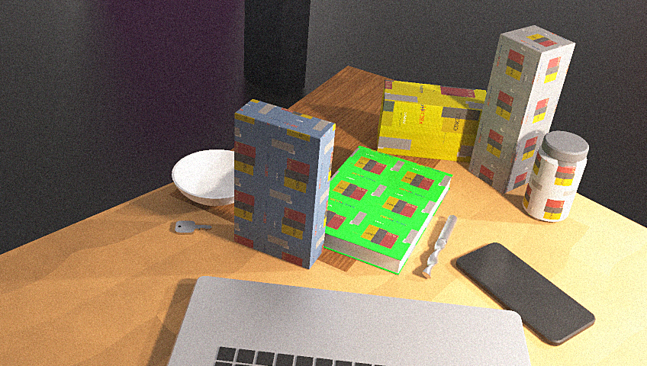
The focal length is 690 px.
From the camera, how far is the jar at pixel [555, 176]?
About 33.9 inches
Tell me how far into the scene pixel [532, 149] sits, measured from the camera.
About 37.0 inches
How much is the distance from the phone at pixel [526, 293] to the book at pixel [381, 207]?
About 8.0 inches
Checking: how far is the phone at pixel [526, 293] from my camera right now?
About 30.6 inches
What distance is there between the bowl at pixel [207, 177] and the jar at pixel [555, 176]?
About 17.7 inches
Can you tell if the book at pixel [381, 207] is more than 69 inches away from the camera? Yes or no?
No
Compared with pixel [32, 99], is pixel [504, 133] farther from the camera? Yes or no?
No
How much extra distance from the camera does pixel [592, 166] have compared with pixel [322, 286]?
About 60.9 inches
